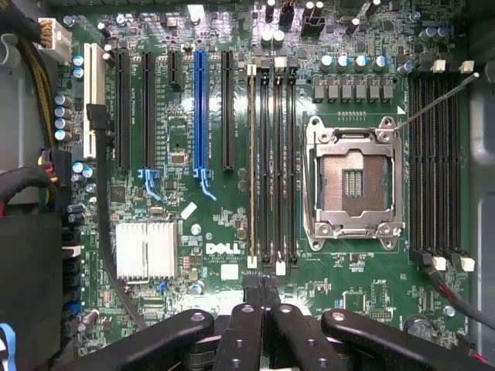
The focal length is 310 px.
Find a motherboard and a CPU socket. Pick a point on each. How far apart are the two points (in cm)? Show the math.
Motherboard: at (260, 154), depth ≈ 23.4 cm
CPU socket: at (353, 164), depth ≈ 23.1 cm
Difference in the image plane ≈ 7.1 cm
Depth difference = 23.4 - 23.1 = 0.3 cm
Straight-line distance = √(difference in the image plane² + depth difference²) = √(7.1² + 0.3²) = 7.1 cm
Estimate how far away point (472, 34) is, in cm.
22.9
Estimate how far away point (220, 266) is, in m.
0.23
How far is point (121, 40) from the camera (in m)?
0.24
